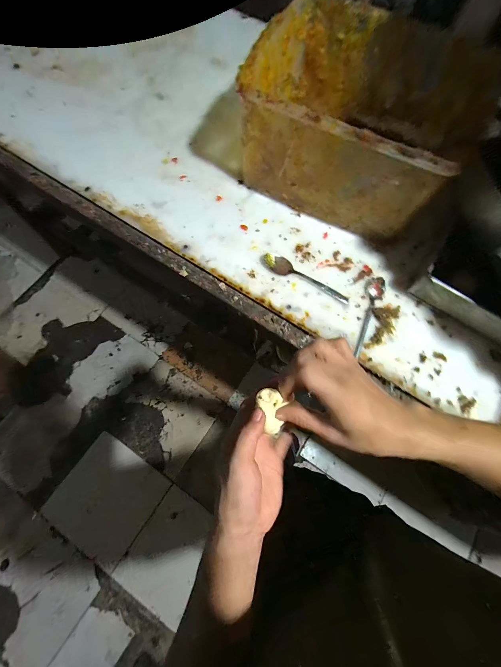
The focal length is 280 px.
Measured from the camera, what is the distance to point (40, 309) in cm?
151.7

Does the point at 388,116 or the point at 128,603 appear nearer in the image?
the point at 388,116

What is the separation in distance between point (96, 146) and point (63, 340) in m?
1.151

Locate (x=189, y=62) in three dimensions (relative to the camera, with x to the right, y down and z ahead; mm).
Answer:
(-162, -708, 747)

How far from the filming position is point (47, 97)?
2.245ft

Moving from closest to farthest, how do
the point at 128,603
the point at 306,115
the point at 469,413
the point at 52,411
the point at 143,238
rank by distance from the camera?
1. the point at 306,115
2. the point at 469,413
3. the point at 143,238
4. the point at 128,603
5. the point at 52,411

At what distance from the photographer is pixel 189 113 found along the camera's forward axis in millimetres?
674

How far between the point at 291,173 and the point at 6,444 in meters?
1.670

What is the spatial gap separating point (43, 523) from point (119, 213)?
1.415 m

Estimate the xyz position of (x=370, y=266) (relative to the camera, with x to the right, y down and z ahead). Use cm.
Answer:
(23.4, -12.9, 55.7)

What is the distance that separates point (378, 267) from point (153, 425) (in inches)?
47.80

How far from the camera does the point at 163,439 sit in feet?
4.336

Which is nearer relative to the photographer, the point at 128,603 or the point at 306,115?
the point at 306,115

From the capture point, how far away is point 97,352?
1.451 meters

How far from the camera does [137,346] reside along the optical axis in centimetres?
146.4

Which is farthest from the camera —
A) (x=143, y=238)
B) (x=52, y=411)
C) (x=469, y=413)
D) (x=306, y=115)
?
(x=52, y=411)

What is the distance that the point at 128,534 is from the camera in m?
1.218

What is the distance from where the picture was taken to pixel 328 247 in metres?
0.567

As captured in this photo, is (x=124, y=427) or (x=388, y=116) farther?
(x=124, y=427)

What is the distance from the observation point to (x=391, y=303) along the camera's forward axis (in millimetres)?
530

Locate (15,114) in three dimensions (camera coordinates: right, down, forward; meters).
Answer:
(-0.538, -0.499, 0.643)

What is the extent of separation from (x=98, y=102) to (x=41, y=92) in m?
0.144

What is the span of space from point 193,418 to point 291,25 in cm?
132.7
